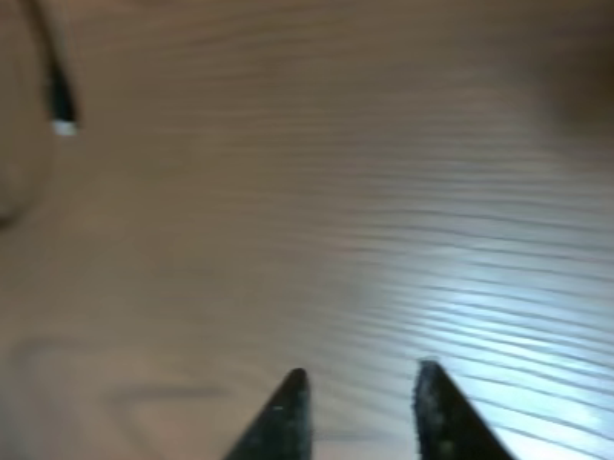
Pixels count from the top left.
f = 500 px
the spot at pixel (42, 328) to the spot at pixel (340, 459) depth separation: 0.114 m.
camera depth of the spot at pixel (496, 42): 0.144 m.
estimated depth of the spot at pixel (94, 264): 0.281 m.
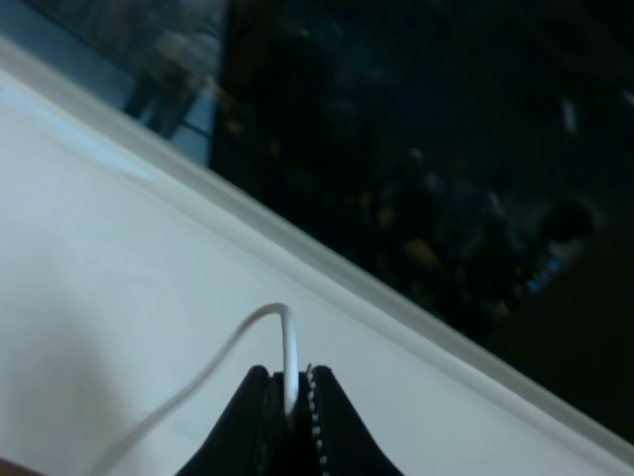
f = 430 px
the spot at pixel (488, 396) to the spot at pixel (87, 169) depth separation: 0.121 m.
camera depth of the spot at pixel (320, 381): 0.083 m.
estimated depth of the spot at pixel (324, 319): 0.392 m.
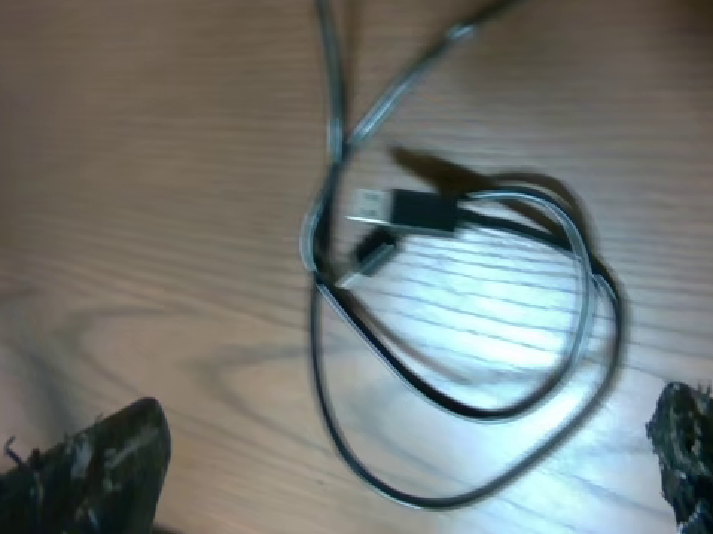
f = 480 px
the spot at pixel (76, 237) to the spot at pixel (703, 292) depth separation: 0.131 m.
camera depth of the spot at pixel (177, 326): 0.278 m.
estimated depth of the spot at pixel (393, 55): 0.174 m.
